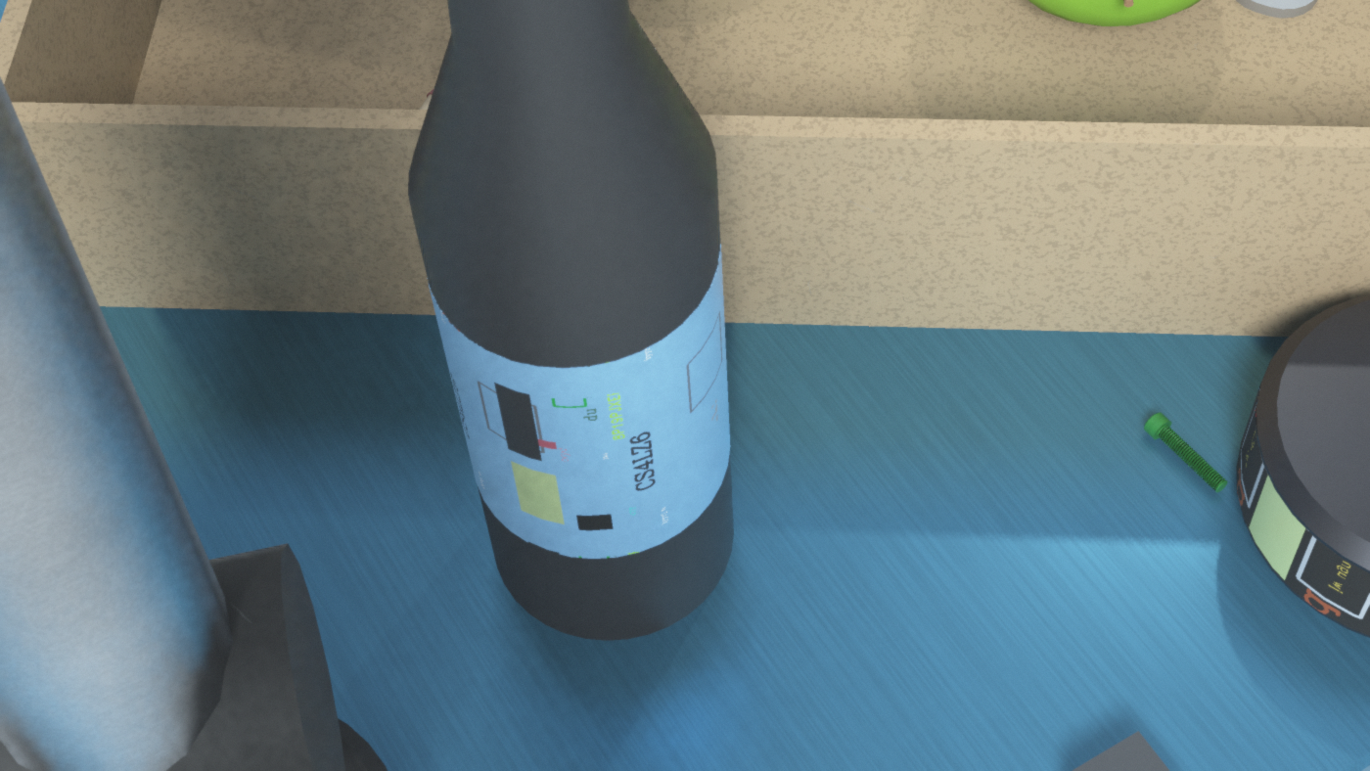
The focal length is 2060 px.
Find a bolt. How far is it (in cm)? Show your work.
Pixel: (1183, 450)
Endpoints: (1149, 418), (1224, 486)
Size in the image = sqrt((1224 - 1149)**2 + (486 - 418)**2) = 101 px
Real size ~ 2.5 cm
Depth = focal length * real size / size in the image = 2060 * 2.5 / 101 = 51.0 cm
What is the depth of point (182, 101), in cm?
59.7
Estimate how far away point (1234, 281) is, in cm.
52.0
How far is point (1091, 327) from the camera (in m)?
0.54
